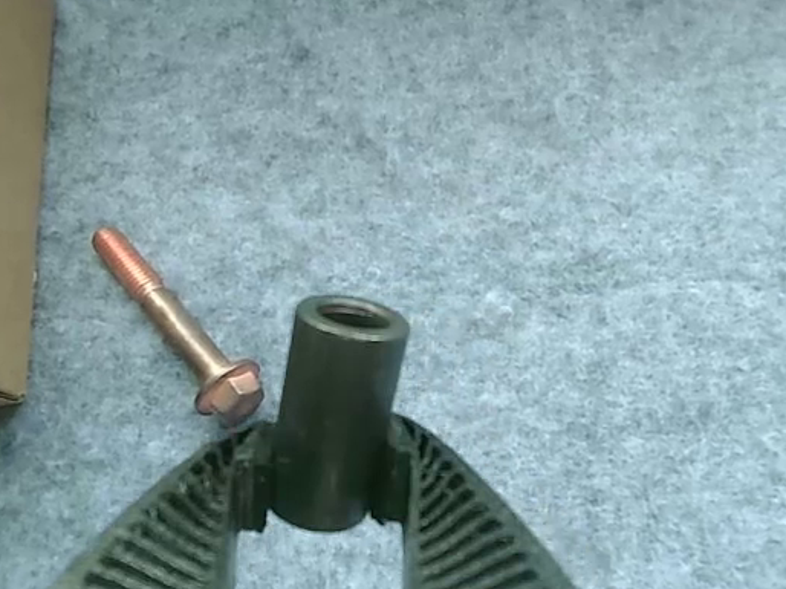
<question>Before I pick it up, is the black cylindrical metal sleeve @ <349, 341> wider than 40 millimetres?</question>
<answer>No.</answer>
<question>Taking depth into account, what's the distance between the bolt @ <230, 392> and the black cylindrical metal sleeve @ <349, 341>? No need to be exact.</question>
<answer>Around 90 millimetres.</answer>
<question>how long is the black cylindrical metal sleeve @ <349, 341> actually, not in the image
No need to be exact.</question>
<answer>Around 39 millimetres.</answer>
